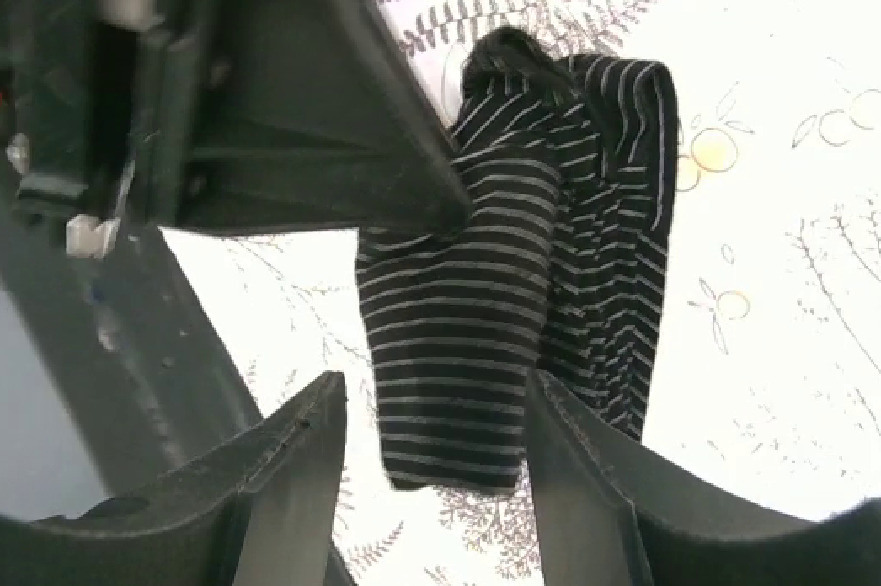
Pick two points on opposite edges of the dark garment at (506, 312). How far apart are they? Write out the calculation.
True span ≈ 11.8 cm
Opposite edges: (487, 490), (535, 43)
Span in pixels = sqrt((535 - 487)^2 + (490 - 43)^2) = 450 px
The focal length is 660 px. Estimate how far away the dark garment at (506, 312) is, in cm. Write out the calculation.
Distance from the camera = focal length * true span / span in pixels = 660 * 11.8 / 450 = 17.3 cm
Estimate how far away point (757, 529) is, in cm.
6.5
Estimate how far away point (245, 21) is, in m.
0.125
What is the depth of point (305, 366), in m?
0.259
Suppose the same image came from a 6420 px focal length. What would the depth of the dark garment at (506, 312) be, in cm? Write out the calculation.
Distance from the camera = focal length * true span / span in pixels = 6420 * 11.8 / 450 = 168.3 cm
